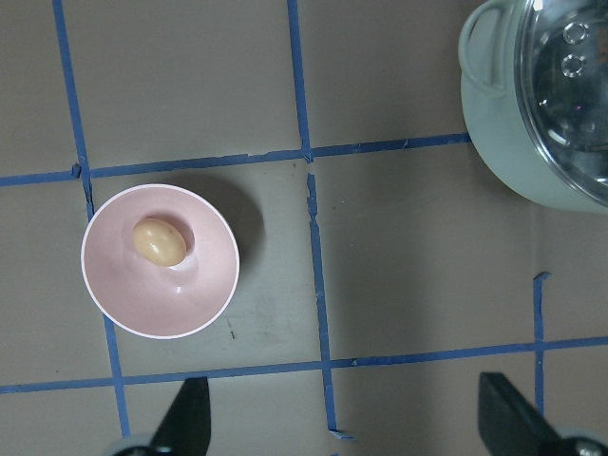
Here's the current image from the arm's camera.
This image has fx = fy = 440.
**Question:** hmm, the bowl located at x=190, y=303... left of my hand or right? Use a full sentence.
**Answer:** Aligning the TCP with the bowl located at x=190, y=303 requires a shift to the left.

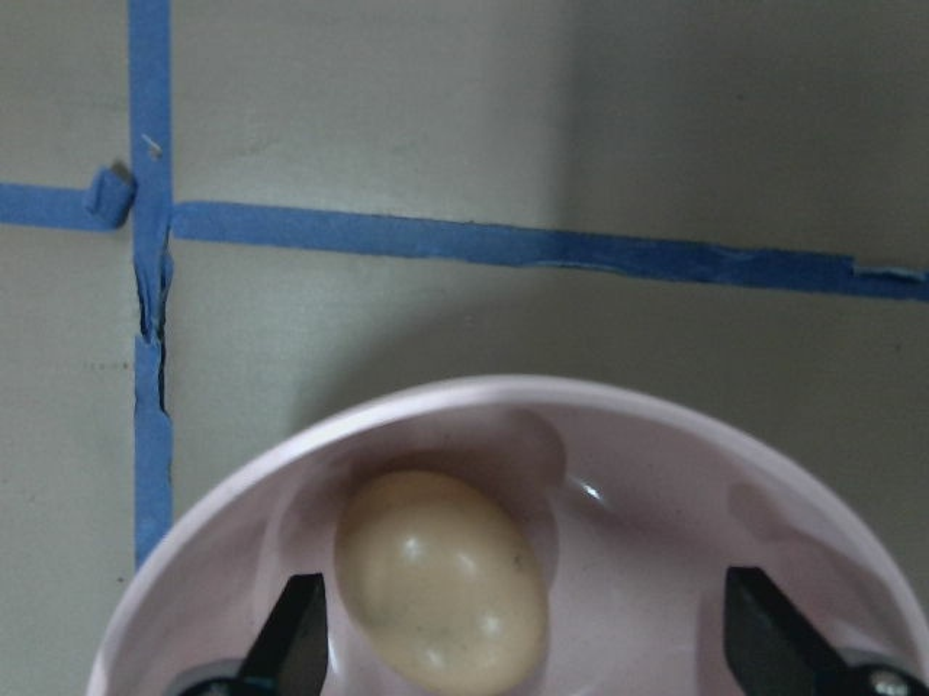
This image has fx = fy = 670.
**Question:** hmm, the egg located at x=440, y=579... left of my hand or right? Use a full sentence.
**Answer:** Aligning the TCP with the egg located at x=440, y=579 requires a shift to the left.

